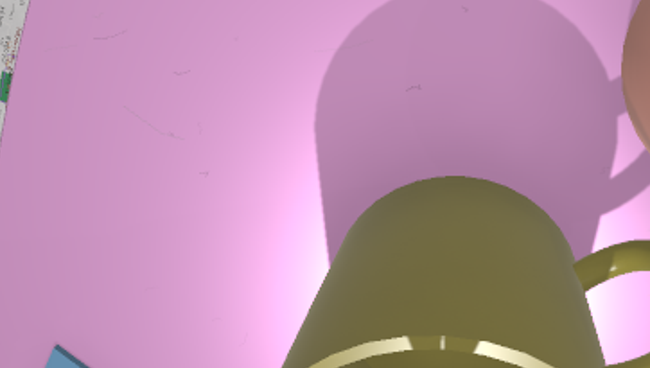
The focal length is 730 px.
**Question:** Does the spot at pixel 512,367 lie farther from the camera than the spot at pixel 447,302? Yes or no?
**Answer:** yes

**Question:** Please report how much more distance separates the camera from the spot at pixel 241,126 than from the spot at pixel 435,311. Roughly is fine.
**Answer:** ~11 cm

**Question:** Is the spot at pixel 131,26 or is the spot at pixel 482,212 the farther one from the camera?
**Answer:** the spot at pixel 131,26

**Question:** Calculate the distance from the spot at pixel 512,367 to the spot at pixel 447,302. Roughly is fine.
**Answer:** ~12 cm

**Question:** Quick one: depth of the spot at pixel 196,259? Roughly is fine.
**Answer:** ~27 cm

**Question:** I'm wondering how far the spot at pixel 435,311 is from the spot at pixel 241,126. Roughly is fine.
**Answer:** ~13 cm

